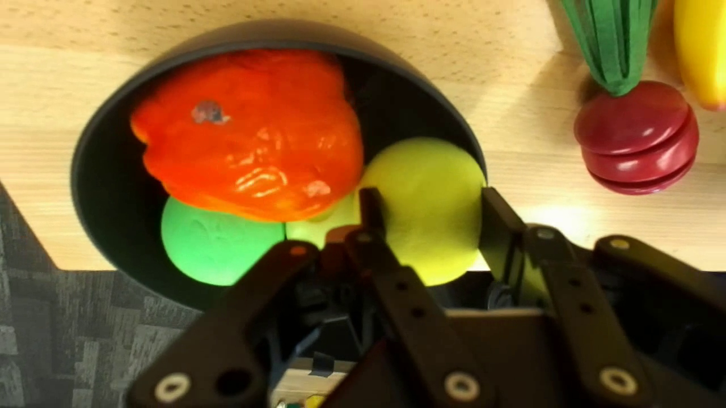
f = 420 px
Query: Camera distance of the banana at <700, 51>?
Result: 0.18 m.
Query: How much distance separates the camera from the loaded black bowl at <408, 107>?
Result: 0.21 m.
Query: If I'm looking through this camera, how far away is the yellow-green ball at <428, 175>?
Result: 0.15 m.
Query: Quick one: depth of the point at <45, 81>?
Result: 0.19 m.
Query: Can you tell how far the point at <420, 215> is from the camera?
Result: 0.15 m.
